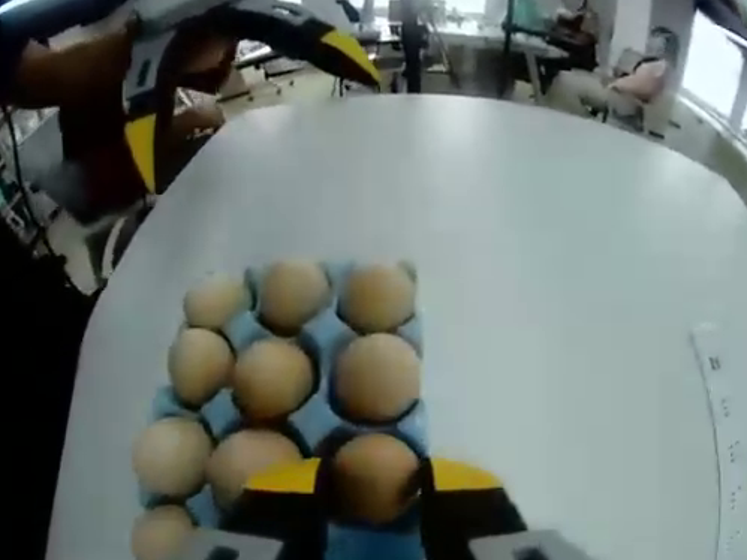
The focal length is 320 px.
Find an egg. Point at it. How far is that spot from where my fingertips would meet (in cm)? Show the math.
Where the fingertips would meet: pixel (401, 440), depth ≈ 12.8 cm
Egg: pixel (376, 384), depth ≈ 12.4 cm
Forward = object depth - fingertip depth = 12.4 - 12.8 = -0.4 cm
Right of the fingertips ≈ -1.1 cm
Down from the fingertips ≈ -2.7 cm
Distance = sqrt(forward^2 + right^2 + down^2) = sqrt((-0.4)^2 + (-1.1)^2 + (-2.7)^2) = 2.9 cm
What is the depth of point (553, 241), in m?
0.227
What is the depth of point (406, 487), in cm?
10.2
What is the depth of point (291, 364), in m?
0.131
